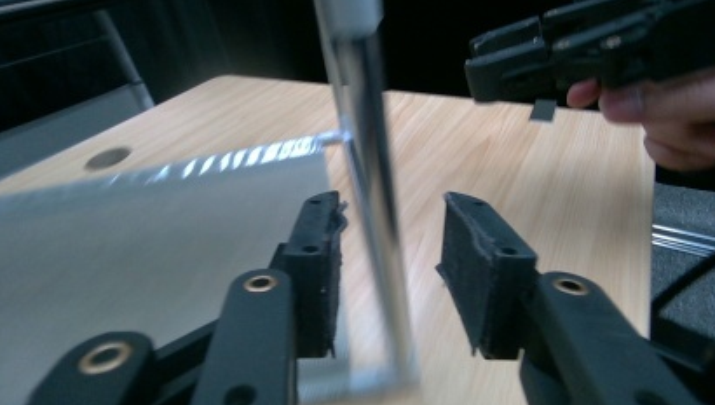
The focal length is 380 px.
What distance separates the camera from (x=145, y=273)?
0.273m

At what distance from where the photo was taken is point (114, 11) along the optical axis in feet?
4.883

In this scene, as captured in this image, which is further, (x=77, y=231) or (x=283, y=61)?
(x=283, y=61)

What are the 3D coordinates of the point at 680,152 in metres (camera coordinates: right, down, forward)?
(0.175, -0.027, 0.204)

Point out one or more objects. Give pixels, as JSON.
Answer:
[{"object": "corner post", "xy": [370, 168]}]

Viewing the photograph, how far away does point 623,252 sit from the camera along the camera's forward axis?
0.767 ft

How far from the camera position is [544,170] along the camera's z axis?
1.020ft

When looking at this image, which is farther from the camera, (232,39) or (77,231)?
(232,39)

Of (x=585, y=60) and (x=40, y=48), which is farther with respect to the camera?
(x=40, y=48)

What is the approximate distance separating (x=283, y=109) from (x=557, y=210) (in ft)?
1.126

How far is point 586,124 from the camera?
1.175 feet

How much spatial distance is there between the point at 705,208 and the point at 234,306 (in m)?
1.485

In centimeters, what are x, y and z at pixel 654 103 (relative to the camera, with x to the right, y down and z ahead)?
(14.2, -4.7, 18.0)

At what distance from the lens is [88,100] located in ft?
5.124

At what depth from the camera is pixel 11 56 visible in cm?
143.0

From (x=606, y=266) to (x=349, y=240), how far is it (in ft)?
0.534

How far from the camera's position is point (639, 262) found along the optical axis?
0.744 feet

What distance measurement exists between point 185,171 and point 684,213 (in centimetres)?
135.2
